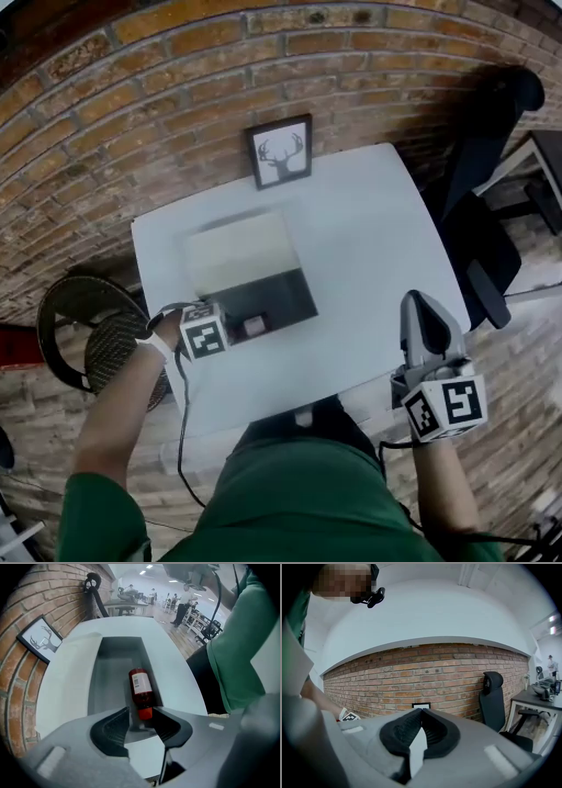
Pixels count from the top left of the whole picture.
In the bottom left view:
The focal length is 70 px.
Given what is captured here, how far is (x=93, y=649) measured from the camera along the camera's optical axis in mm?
133

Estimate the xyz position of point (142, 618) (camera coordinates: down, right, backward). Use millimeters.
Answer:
(-426, 16, -410)

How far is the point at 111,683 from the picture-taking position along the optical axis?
0.546 feet

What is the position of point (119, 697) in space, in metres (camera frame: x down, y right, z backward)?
(0.050, -0.048, -0.154)

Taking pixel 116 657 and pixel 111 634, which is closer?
pixel 116 657

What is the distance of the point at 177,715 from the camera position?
71mm

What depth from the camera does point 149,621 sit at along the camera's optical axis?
1.311ft

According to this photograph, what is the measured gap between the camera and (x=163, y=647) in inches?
10.72

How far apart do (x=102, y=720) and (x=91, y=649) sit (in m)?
0.150

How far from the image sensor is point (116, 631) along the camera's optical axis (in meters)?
0.290

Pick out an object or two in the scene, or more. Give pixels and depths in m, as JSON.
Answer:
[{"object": "box", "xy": [100, 695], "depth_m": 0.147}, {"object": "small bottle", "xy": [140, 684], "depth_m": 0.135}]

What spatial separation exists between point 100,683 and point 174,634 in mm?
2589

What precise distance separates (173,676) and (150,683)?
0.345ft

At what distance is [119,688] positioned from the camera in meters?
0.163

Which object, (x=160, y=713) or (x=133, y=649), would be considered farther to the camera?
(x=133, y=649)

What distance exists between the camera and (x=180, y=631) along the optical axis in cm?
214.4

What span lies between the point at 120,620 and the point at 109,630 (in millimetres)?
158

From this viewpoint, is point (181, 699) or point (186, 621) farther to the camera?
point (186, 621)
